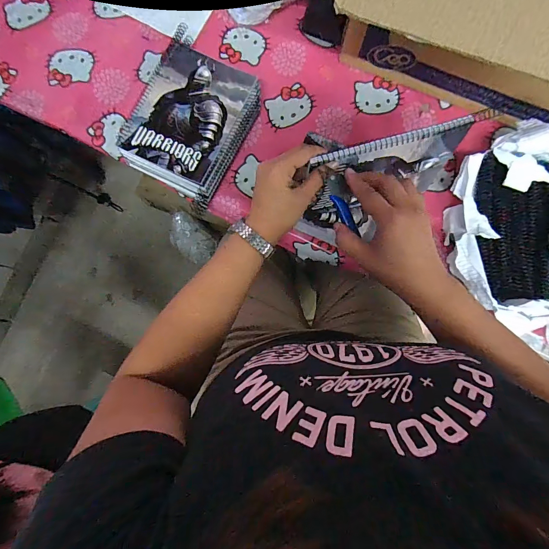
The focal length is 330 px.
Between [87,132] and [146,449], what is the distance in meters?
0.557

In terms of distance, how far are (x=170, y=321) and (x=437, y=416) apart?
9.88 inches

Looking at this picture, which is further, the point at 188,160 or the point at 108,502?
the point at 188,160

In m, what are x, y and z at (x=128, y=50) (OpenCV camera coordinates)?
(-0.264, -0.404, 0.593)

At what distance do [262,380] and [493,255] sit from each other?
0.461 m

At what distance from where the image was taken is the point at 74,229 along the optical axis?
48.23 inches

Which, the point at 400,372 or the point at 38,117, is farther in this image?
the point at 38,117

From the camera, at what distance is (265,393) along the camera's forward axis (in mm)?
233

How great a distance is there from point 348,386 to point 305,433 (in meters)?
0.048

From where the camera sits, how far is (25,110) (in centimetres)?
57.8

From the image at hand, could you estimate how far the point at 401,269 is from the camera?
334 mm

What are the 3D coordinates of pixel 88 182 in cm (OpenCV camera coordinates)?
(-70.3, -34.7, 124.5)

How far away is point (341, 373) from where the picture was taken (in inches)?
9.72

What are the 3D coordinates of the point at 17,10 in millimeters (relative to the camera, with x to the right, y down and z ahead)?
(-471, -483, 603)

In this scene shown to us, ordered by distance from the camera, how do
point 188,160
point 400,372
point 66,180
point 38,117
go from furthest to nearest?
point 66,180
point 38,117
point 188,160
point 400,372

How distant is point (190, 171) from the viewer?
500 millimetres

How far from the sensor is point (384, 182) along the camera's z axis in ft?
1.117

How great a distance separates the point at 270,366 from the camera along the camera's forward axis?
10.03 inches

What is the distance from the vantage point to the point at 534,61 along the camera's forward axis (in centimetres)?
31.5

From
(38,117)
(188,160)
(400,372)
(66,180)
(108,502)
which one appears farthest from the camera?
(66,180)

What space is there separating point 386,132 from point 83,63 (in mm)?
551

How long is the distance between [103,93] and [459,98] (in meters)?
0.624

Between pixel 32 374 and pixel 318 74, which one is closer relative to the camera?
pixel 318 74
